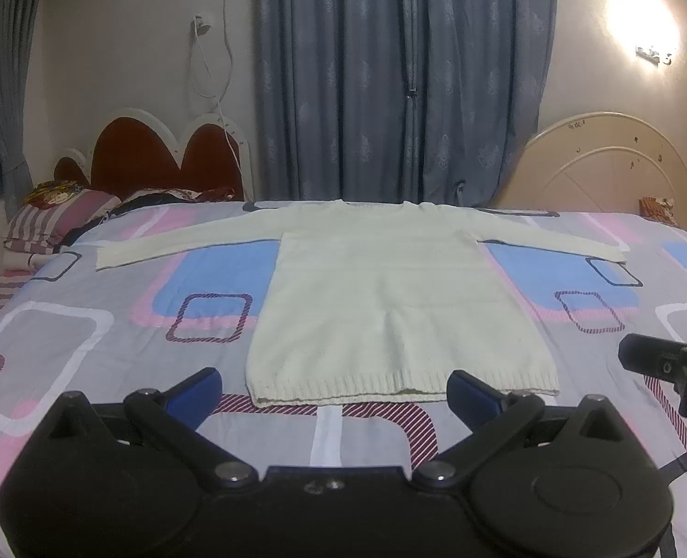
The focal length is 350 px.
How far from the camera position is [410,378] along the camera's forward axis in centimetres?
35.1

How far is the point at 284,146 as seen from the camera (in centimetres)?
151.8

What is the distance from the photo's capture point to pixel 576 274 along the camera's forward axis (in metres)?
0.53

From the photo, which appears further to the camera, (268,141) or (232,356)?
(268,141)

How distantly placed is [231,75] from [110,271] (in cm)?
131.2

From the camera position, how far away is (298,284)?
51.8 cm

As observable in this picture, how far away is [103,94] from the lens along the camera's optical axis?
1.38 meters

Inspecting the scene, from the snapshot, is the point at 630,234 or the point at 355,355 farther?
the point at 630,234

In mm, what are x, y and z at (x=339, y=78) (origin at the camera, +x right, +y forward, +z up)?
(-17, 1350, 894)

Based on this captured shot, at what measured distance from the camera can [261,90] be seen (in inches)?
54.85

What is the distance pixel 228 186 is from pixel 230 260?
118.3 cm

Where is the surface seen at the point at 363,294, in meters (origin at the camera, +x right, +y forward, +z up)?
(0.028, 0.492, -0.022)

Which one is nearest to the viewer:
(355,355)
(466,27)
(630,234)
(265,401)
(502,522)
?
(502,522)

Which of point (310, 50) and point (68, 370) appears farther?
point (310, 50)

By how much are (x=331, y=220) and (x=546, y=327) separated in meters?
0.47

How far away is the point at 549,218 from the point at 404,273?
1.658 ft

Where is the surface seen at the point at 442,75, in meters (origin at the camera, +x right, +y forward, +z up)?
(0.445, 1.308, 0.915)

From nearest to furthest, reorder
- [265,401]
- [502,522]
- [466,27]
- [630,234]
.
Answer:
[502,522] < [265,401] < [630,234] < [466,27]

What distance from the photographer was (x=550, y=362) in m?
0.35

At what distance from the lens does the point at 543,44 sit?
112.1 centimetres

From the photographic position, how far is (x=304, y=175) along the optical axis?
154.7cm

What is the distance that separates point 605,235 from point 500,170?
3.019ft

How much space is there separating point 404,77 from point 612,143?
48.64 inches
